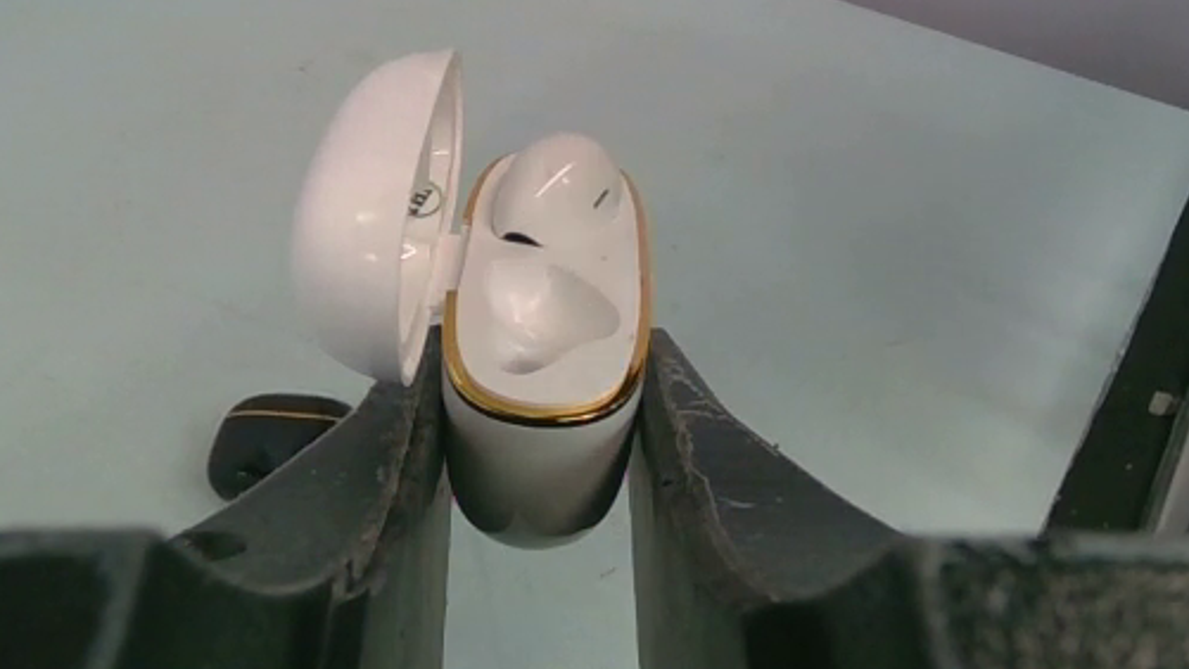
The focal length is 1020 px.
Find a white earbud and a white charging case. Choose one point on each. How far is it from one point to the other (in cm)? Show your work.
White earbud: at (558, 200), depth ≈ 12.3 cm
White charging case: at (544, 307), depth ≈ 11.2 cm
Offset across the image ≈ 1.2 cm
Depth offset = 12.3 - 11.2 = 1.1 cm
Distance = √(offset across the image² + depth offset²) = √(1.2² + 1.1²) = 1.6 cm
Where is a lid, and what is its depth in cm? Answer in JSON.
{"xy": [371, 238], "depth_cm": 10.1}
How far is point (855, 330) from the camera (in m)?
0.44
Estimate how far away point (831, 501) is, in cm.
8.4
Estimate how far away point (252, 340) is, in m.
0.43
